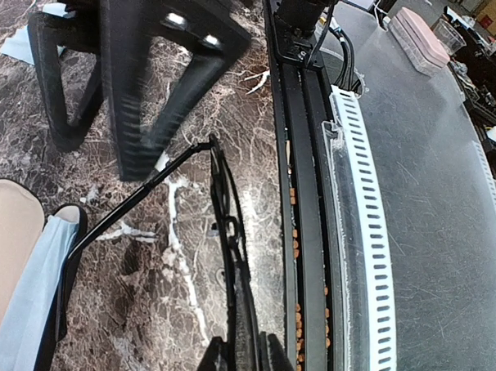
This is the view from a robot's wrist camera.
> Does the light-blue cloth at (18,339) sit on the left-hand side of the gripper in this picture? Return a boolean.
true
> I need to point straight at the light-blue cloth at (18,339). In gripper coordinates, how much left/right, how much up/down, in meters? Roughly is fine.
0.17 meters left, then 0.07 meters down
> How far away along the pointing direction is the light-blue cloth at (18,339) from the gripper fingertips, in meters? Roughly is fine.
0.03 meters
